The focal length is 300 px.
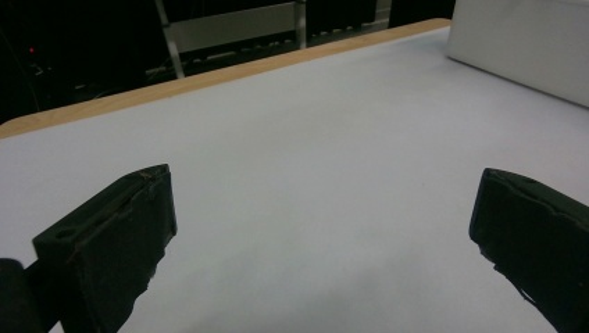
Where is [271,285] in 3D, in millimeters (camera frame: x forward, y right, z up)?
(178, -14, -70)

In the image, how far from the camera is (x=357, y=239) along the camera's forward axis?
20.0 centimetres

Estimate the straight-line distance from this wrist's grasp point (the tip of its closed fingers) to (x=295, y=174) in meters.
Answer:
0.139

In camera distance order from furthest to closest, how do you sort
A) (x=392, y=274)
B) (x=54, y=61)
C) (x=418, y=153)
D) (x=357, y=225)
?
(x=54, y=61) → (x=418, y=153) → (x=357, y=225) → (x=392, y=274)

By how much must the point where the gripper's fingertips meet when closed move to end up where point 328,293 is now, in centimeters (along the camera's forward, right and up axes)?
(6.0, 1.0, -6.5)

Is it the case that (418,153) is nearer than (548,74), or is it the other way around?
(418,153)

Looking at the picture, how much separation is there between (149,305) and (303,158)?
0.158m

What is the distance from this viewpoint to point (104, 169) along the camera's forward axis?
10.40 inches

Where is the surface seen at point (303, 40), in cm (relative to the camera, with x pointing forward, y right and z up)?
(182.7, 5.5, 76.7)

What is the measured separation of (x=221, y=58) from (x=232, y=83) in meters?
1.839

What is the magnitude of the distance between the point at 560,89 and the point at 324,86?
0.254m

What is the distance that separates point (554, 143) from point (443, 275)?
19.4cm

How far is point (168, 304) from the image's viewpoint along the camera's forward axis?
17.1 cm

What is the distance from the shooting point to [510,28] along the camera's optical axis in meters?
0.339

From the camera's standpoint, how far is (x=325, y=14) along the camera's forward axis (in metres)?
2.314

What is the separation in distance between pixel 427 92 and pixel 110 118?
362 mm

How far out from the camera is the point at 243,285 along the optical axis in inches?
7.04

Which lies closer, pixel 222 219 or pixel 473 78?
pixel 222 219

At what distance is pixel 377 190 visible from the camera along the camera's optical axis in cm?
23.4

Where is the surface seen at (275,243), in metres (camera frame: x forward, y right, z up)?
(0.200, -0.012, -0.051)

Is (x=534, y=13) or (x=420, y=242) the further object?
(x=534, y=13)

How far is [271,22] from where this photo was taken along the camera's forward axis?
5.650 feet

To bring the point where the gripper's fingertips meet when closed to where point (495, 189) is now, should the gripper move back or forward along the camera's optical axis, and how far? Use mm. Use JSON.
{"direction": "back", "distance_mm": 32}

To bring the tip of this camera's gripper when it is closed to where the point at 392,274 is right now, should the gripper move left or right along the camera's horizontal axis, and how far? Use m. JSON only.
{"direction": "right", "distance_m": 0.049}

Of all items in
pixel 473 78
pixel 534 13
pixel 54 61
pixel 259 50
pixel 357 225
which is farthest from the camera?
pixel 259 50

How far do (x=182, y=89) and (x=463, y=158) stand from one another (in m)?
0.355

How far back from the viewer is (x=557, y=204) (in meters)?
0.068
